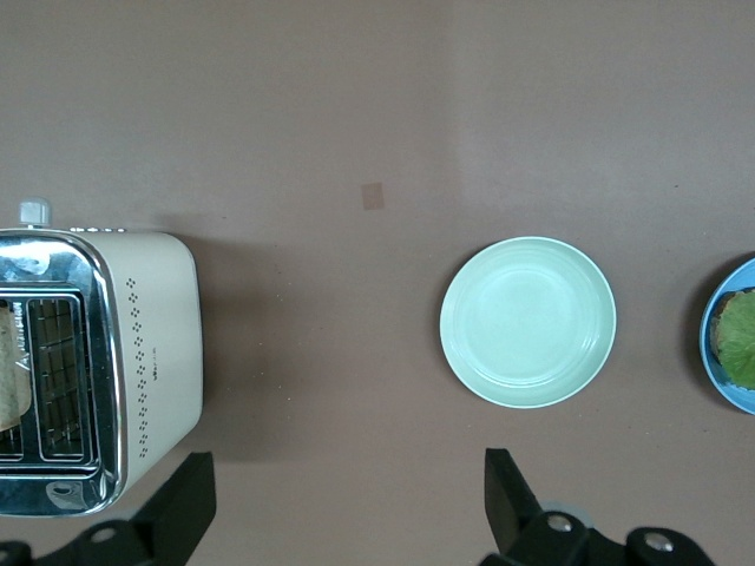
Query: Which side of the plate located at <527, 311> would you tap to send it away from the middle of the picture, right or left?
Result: left
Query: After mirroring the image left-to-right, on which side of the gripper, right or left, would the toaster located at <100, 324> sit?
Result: right
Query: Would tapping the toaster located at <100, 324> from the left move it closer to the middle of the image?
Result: yes
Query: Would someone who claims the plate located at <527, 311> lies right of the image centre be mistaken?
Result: no
